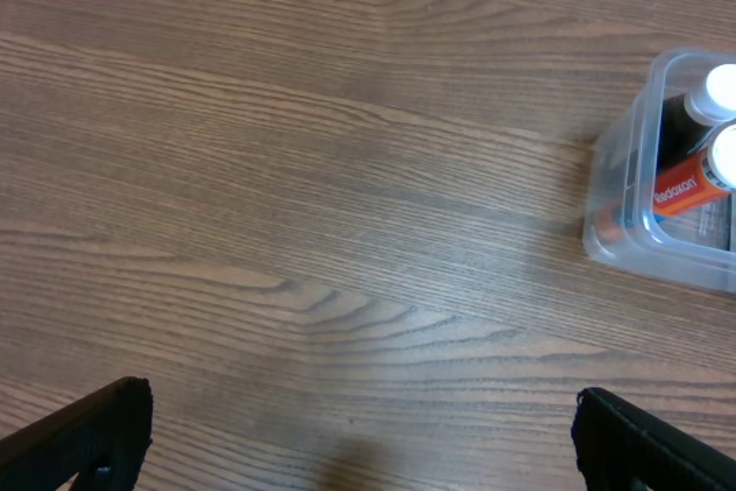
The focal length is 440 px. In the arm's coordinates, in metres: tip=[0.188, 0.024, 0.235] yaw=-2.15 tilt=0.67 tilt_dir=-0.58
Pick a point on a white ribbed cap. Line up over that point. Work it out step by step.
White ribbed cap: at (721, 97)
Going straight down, the gripper lands at: (361, 359)
Gap right in the image ≈ 0.204 m
Gap up in the image ≈ 0.149 m
Image right, in the arm's axes = (cos(yaw), sin(yaw)) = (cos(-2.15), sin(-2.15)) = (-0.547, -0.837)
Image up, in the arm's axes = (-sin(yaw), cos(yaw)) = (0.837, -0.547)
Move = gap right × image right + gap up × image up = 0.204 × (-0.547, -0.837) + 0.149 × (0.837, -0.547) = (0.013, -0.252) m
Goal = tip + move = (0.188, 0.024) + (0.013, -0.252) = (0.201, -0.228) m
Distance to move = √(0.013² + (-0.252)²) = 0.252 m
Lined up already (within 0.02 m)? 0.252 ≥ 0.02, so no
